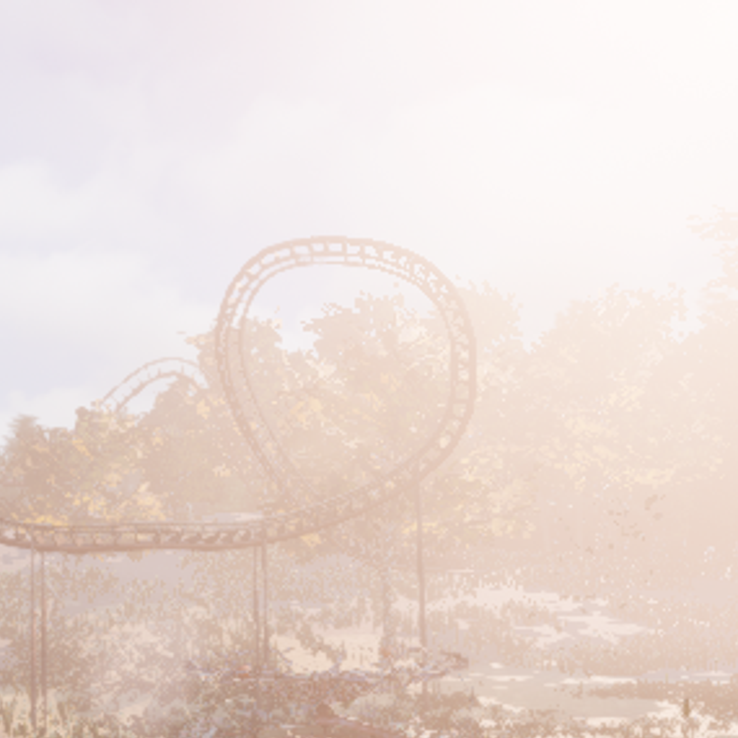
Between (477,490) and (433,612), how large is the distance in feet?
49.2

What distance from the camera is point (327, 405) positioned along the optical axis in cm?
4920

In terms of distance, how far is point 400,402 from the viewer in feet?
162

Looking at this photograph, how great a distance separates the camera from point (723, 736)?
100ft

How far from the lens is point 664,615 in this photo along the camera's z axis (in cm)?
6669

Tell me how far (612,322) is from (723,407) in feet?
42.0

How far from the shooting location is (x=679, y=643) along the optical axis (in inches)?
2277

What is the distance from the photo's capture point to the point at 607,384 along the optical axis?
7985 centimetres

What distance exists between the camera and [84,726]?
108ft

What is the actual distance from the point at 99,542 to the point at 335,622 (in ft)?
96.8

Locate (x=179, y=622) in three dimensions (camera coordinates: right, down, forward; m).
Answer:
(-13.60, 18.30, 55.99)

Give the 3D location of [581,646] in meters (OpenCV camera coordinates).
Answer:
(14.62, 19.67, 57.67)

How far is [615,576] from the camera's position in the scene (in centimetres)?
7850

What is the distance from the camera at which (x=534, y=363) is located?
83.2 meters

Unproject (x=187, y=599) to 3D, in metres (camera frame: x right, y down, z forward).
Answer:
(-15.06, 19.20, 65.01)
